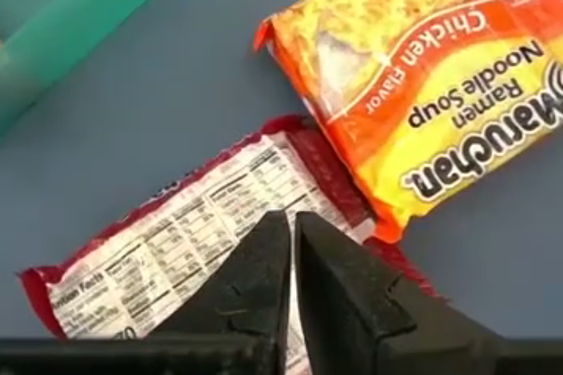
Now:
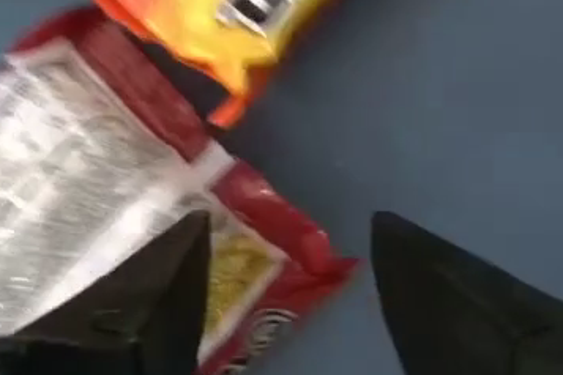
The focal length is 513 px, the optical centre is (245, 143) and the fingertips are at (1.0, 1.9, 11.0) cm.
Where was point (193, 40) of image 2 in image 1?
[384, 189]
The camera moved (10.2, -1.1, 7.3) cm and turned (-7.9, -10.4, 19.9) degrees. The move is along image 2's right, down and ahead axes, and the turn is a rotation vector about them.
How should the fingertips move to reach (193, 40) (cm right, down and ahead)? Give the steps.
Match in image 1: (384, 189)
Lens distortion: small
Corrected for the turn = (384, 189) rotated by (7.9, 10.4, -19.9) degrees = (485, 49)
Shift in x = 485 − 193 = 292 px
Pixels from centre = 485 − 245 = 240 px
Depth = (focal length × move right − pixels from centre × move ahead) ÷ shift = (513 × 10.2 − 240 × 7.3) ÷ 292 = (5232.6 − 1752) ÷ 292 = 3480.6 ÷ 292 = 11.9 cm
Right of the camera = (x − centre x) × depth ÷ focal length = (193 − 245) × 11.9 ÷ 513 = -1.2 cm
Down from the camera = (y − centre y) × depth ÷ focal length = (40 − 143) × 11.9 ÷ 513 = -2.4 cm
Offset = (right, down, depth) − fingertips = (-1.2, -2.4, 11.9) − (1.0, 1.9, 11.0) = (-2.2, -4.3, 0.9) cm
Would closing now pinch that exact spot? no
